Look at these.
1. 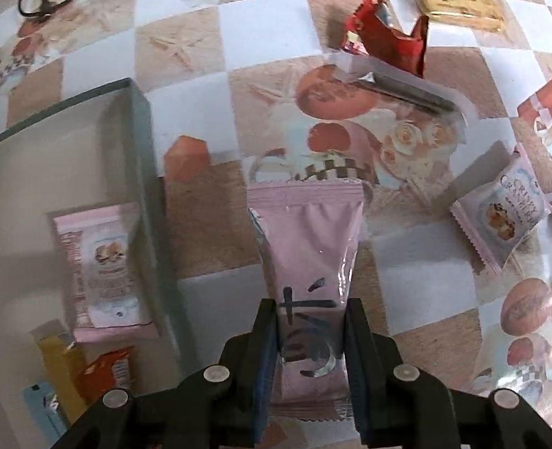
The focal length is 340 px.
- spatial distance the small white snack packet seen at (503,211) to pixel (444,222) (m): 0.040
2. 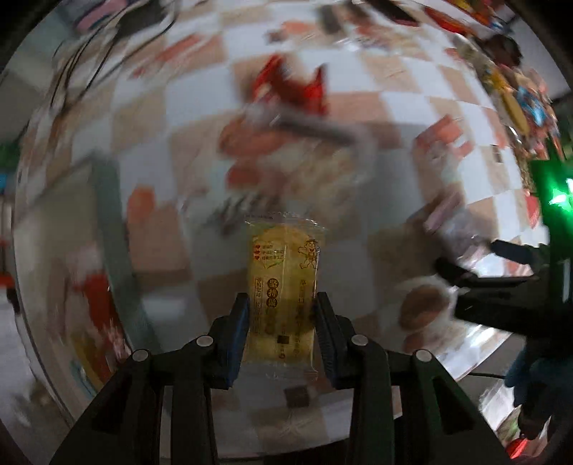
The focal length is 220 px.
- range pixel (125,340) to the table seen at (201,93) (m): 0.226
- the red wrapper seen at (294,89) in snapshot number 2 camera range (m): 0.162
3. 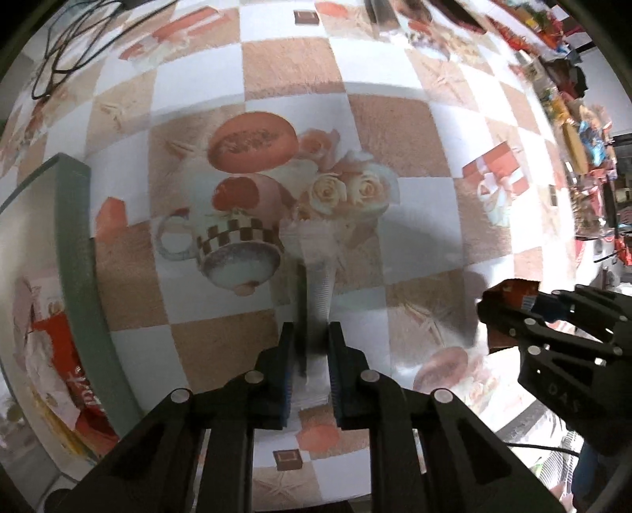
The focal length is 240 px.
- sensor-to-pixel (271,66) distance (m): 0.118
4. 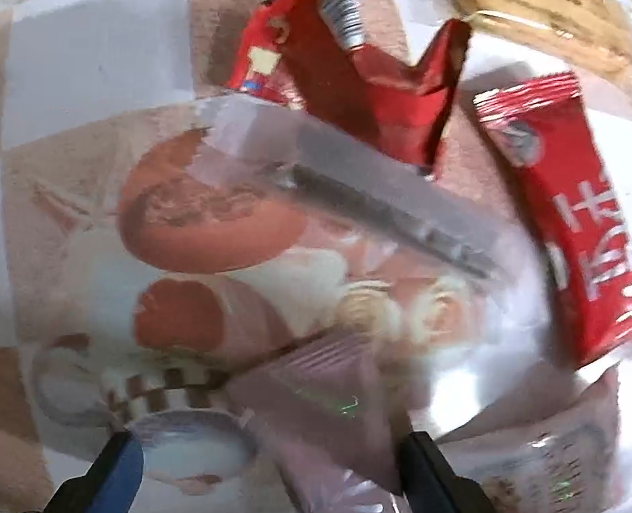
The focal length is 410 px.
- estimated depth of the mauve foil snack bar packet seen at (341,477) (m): 0.102
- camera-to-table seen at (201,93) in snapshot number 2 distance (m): 0.159
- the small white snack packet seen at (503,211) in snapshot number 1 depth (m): 0.175
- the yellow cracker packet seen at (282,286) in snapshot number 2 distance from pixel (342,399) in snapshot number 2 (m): 0.149
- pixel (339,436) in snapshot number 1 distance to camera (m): 0.181
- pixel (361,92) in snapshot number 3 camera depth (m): 0.127
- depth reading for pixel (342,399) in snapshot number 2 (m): 0.167
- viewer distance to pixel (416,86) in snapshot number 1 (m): 0.188
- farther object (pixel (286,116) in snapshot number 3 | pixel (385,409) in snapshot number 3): pixel (286,116) in snapshot number 3
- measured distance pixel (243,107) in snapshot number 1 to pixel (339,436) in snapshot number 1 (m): 0.217
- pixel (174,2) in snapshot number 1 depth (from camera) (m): 0.210
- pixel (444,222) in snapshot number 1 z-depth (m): 0.193
